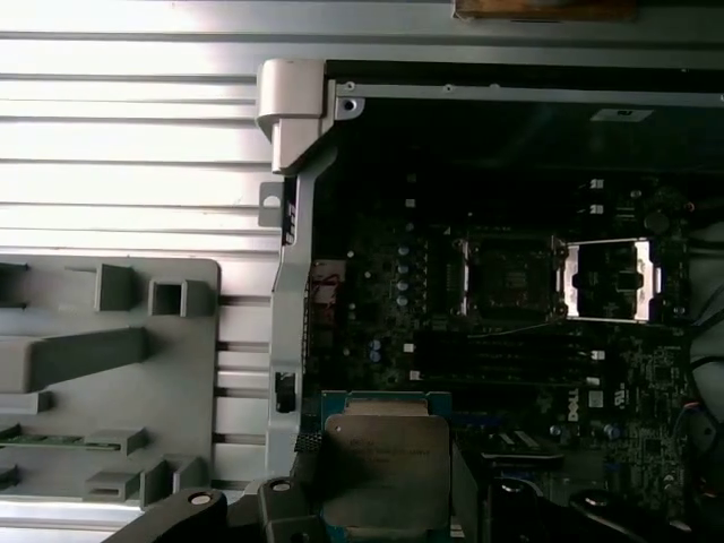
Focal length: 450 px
(1) How far away does the open motherboard socket sit from the point where this was shot? If it isn't there, say 'NOT_FOUND'.
Solution: 0.37 m
(2) What is the distance between the camera and point (494,139)?
Solution: 0.31 m
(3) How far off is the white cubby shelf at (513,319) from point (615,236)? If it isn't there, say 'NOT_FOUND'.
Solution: NOT_FOUND
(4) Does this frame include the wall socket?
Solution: no
